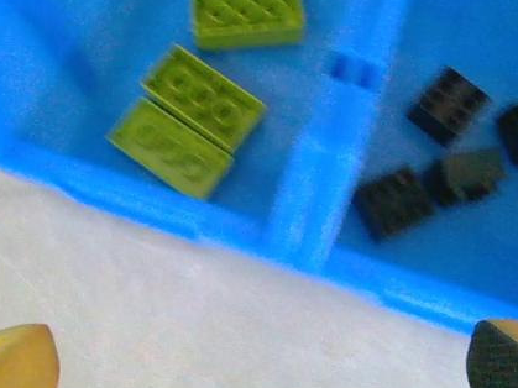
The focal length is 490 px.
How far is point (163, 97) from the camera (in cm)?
27.0
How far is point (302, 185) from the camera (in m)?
0.18
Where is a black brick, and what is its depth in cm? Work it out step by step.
Position in the image: (449, 104)
Edge pixels: (425, 133), (469, 80)
Span in pixels = √((469 - 425)² + (133 - 80)²) = 69 px
True span ≈ 3.7 cm
Distance = focal length × true span / span in pixels = 490 × 3.7 / 69 = 26.3 cm
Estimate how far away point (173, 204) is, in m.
0.22
